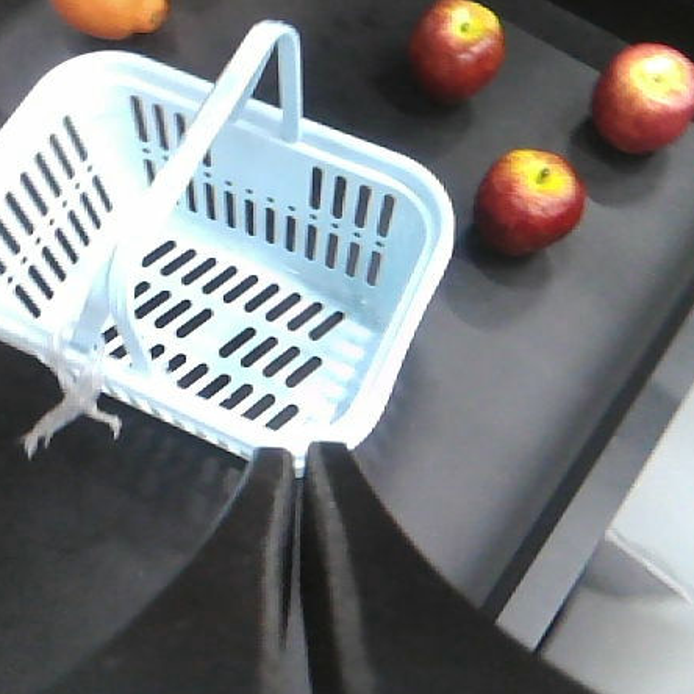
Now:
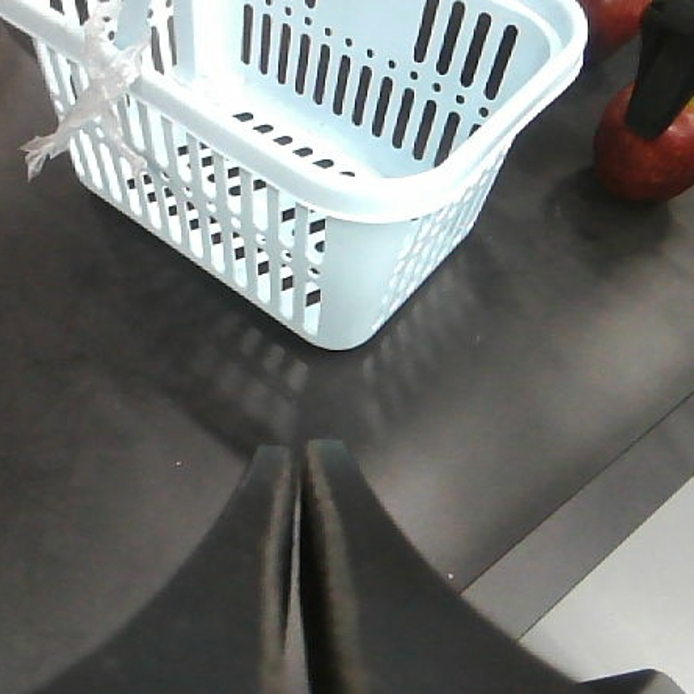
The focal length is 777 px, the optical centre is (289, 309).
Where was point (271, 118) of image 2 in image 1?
[192, 241]
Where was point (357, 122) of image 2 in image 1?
[270, 242]
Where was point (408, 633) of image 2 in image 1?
on the gripper
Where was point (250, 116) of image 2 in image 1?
[174, 244]
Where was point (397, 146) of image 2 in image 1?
[310, 258]
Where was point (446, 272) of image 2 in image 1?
hidden
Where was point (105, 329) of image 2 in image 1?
[108, 502]
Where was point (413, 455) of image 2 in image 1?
hidden
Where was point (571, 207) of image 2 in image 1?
[465, 270]
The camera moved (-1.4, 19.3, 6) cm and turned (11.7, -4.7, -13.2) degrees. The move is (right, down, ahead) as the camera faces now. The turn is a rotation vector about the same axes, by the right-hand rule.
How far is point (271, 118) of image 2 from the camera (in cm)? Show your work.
Match in image 1: (192, 241)
Lens distortion: small
With the camera's turn undone = (192, 241) rotated by (-11.7, 4.7, 13.2) degrees = (256, 386)
Disparity in y = 386 - 118 = 268 px
Pixels from centre = 386 - 309 = 77 px
Depth = (focal length · move down - pixels from centre · move ahead) / disparity = (777 · 19.3 - 77 · 6) / 268 = (14996.1 - 462) / 268 = 14534.1 / 268 = 54.2 cm
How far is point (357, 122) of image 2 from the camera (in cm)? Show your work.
Match in image 1: (270, 242)
Lens distortion: small
With the camera's turn undone = (270, 242) rotated by (-11.7, 4.7, 13.2) degrees = (331, 405)
Disparity in y = 405 - 122 = 283 px
Pixels from centre = 405 - 309 = 96 px
Depth = (focal length · move down - pixels from centre · move ahead) / disparity = (777 · 19.3 - 96 · 6) / 283 = (14996.1 - 576) / 283 = 14420.1 / 283 = 51.0 cm
